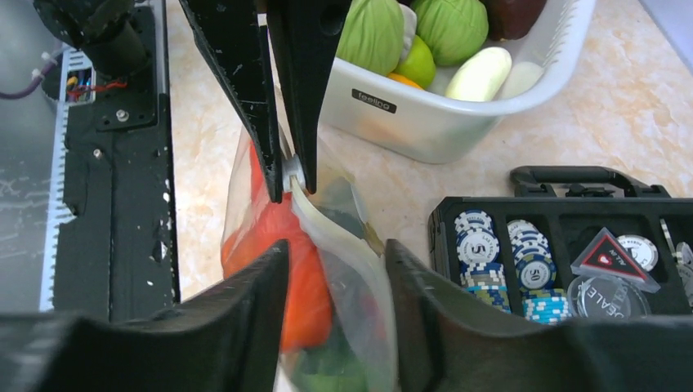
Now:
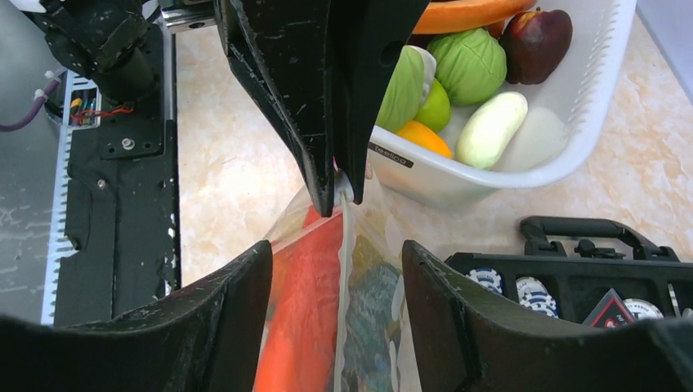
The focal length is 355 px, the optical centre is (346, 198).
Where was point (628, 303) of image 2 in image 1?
[621, 240]
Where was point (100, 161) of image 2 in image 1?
[96, 133]
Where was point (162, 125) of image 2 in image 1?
[155, 98]
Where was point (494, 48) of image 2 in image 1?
[473, 2]
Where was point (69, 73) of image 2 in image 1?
[64, 52]
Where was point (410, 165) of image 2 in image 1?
[394, 109]
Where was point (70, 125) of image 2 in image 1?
[67, 101]
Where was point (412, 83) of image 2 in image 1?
[391, 29]
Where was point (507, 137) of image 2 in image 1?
[492, 89]
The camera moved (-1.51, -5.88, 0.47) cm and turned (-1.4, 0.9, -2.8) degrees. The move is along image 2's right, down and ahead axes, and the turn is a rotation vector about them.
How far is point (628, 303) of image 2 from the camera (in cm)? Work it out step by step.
In image 1: (621, 240)
Lens distortion: small
With the camera's turn undone = (621, 240) rotated by (1.4, -0.9, 2.8) degrees = (609, 244)
Parallax in y = 244 - 303 = -59 px
Pixels from centre = 244 - 198 = 46 px
Depth = (focal length * move down - pixels from centre * move ahead) / parallax = (355 * (-5.88) - 46 * 0.47) / (-59) = (-2087.4 - 21.62) / (-59) = -2109.02 / (-59) = 35.7 cm
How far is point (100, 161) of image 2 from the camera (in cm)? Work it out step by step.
In image 1: (96, 133)
Lens distortion: small
With the camera's turn undone = (96, 133) rotated by (1.4, -0.9, 2.8) degrees = (90, 111)
Parallax in y = 111 - 161 = -50 px
Pixels from centre = 111 - 198 = -87 px
Depth = (focal length * move down - pixels from centre * move ahead) / parallax = (355 * (-5.88) - (-87) * 0.47) / (-50) = (-2087.4 - (-40.89)) / (-50) = -2046.51 / (-50) = 40.9 cm
